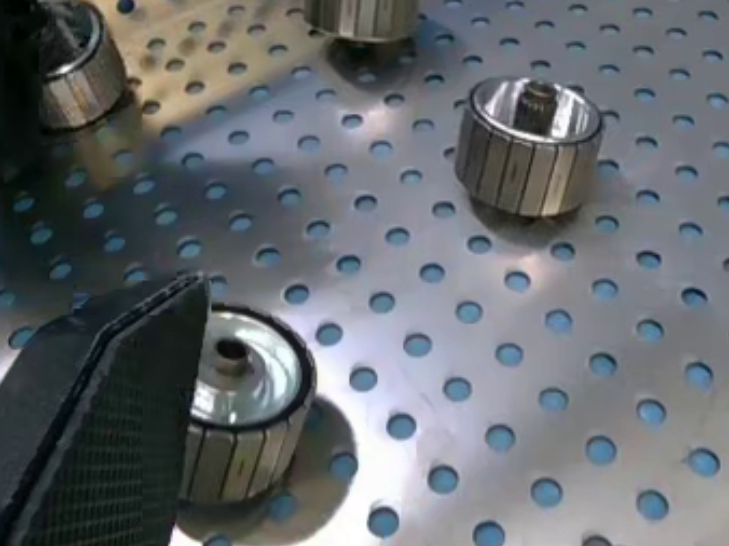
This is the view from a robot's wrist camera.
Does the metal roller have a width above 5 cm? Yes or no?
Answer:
No.
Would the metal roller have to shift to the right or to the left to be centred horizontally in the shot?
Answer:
Left.
